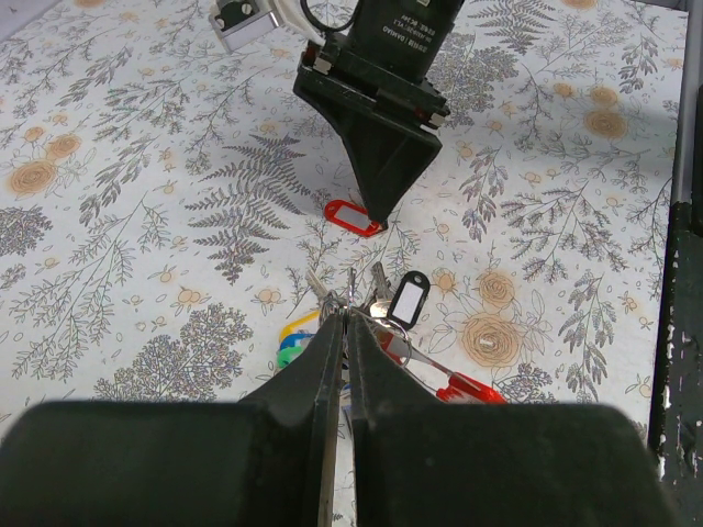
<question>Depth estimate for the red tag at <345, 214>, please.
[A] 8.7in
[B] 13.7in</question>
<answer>B</answer>
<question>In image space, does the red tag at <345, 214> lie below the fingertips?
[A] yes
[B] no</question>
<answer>B</answer>
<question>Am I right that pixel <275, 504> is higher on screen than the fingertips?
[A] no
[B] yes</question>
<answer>A</answer>
